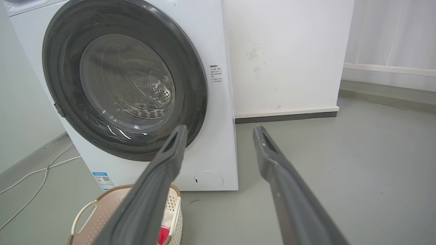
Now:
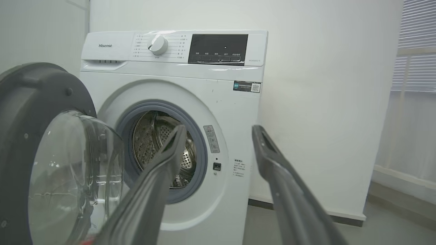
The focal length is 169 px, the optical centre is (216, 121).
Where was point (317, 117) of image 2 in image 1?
[287, 20]
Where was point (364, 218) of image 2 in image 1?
[338, 109]
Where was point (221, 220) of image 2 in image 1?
[212, 129]
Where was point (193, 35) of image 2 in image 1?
out of view
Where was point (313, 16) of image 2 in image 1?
out of view
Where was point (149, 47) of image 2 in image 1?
out of view
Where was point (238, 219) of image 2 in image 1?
[227, 124]
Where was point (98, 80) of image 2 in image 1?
[32, 22]
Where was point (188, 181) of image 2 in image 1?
[172, 106]
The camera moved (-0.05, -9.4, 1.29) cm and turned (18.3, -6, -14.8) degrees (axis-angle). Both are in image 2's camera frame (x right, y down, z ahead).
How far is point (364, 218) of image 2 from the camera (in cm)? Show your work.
In image 1: (338, 109)
Lens distortion: too large to triangulate
Estimated depth ≈ 91.8 cm
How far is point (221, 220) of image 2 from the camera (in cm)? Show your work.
In image 1: (212, 129)
Lens distortion: small
Corrected for the turn = (212, 129) rotated by (-18.3, 6, 14.8) degrees = (221, 186)
Shift in y = 186 − 220 = -34 px
Pixels from centre = 186 − 121 = 65 px
Depth = (focal length × move down − pixels from centre × move ahead) / shift = (169 × (-9.4) − 65 × 1.29) / (-34) = (-1588.6 − 83.85) / (-34) = -1672.45 / (-34) = 49.2 cm
